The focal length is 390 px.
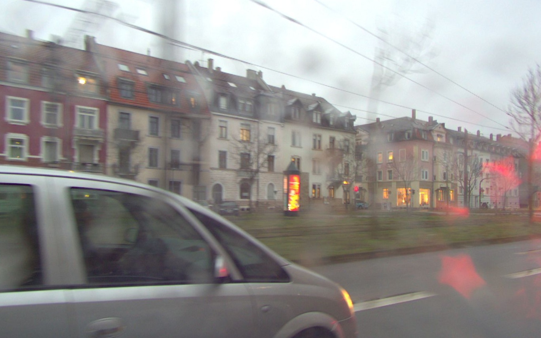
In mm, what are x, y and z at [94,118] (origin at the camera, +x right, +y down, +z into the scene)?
(-17154, -4714, 37140)

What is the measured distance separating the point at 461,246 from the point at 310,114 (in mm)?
45891

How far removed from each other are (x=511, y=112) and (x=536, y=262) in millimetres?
13959

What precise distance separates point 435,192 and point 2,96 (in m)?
71.3

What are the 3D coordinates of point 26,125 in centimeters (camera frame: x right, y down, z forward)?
(-2170, -373, 3334)

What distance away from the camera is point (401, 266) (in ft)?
27.9

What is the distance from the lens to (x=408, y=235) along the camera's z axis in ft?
39.5

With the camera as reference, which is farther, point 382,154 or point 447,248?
point 382,154

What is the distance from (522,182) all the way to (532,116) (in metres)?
3.10

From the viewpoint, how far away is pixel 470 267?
27.6 feet

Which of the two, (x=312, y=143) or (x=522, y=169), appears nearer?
(x=522, y=169)

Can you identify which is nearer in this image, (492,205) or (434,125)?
(492,205)

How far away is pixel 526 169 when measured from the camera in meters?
20.5

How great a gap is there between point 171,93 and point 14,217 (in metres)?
6.10

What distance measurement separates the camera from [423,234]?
43.0 feet

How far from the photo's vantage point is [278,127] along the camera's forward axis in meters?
52.2

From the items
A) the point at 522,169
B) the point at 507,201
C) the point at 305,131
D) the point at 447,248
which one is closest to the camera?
the point at 447,248

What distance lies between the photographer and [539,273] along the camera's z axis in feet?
26.5

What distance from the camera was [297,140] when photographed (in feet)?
180

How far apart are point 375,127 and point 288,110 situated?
138 ft

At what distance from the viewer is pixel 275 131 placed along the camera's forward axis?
5200 centimetres

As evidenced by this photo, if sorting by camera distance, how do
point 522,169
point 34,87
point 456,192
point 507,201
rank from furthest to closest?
point 456,192
point 507,201
point 34,87
point 522,169

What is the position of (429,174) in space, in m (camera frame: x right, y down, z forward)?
(29.89, 1.06, 76.74)
